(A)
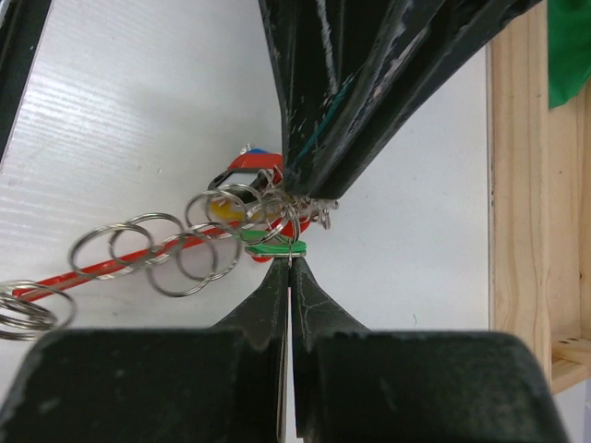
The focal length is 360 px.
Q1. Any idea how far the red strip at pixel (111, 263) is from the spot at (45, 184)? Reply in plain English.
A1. The distance is about 5.0 centimeters.

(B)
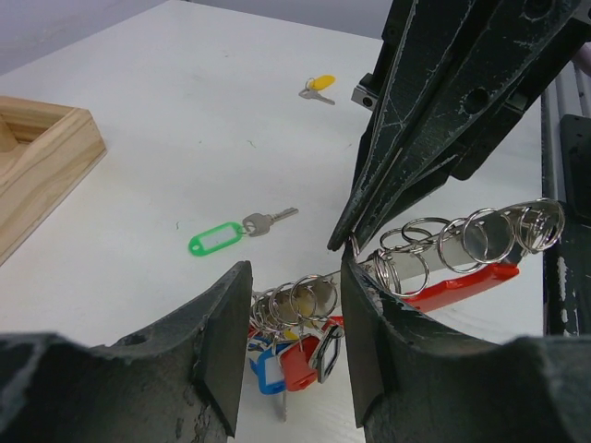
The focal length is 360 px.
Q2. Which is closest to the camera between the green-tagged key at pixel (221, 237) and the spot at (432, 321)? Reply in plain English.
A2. It looks like the spot at (432, 321) is nearer.

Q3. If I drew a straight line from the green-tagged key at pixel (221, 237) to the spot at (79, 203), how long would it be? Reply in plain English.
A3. The distance is about 14.5 centimeters.

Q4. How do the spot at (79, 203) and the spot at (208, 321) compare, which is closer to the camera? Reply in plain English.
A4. That's the spot at (208, 321).

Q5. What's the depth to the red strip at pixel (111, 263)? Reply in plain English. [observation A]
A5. Depth: 19.0 centimeters.

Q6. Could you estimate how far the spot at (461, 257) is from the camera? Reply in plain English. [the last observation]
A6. Looks like 13.7 centimeters.

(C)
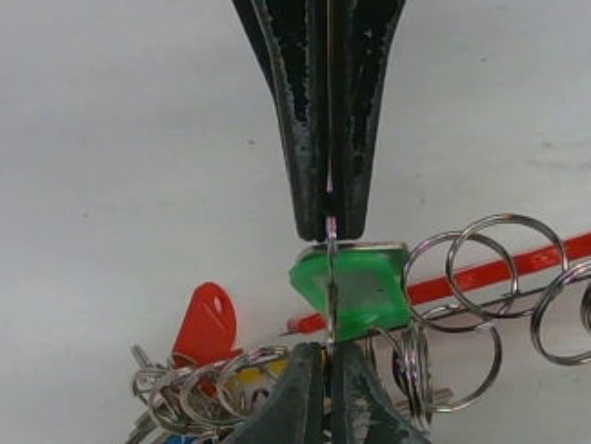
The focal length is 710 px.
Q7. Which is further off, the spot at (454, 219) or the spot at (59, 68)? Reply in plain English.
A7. Farther: the spot at (59, 68)

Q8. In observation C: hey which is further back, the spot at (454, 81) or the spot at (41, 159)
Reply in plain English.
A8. My answer is the spot at (41, 159).

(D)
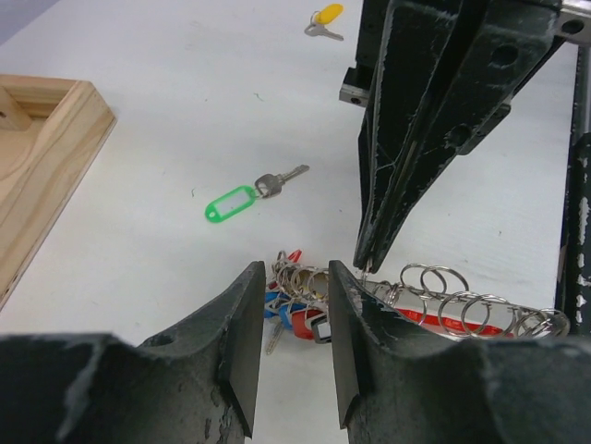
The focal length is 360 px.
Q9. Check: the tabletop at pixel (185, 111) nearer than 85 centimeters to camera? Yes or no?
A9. yes

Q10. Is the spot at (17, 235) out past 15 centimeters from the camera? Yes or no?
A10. yes

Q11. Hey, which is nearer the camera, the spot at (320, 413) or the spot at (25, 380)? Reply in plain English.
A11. The spot at (25, 380) is closest.

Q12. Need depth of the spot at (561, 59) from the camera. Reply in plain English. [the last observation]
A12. Estimated at 38.9 centimeters.

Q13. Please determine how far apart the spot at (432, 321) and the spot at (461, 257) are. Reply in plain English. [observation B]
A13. Just about 5.9 centimeters.

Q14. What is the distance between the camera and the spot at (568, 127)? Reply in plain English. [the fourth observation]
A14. Estimated at 34.1 centimeters.

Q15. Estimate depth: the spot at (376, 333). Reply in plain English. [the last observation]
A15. Its depth is about 7.6 centimeters.

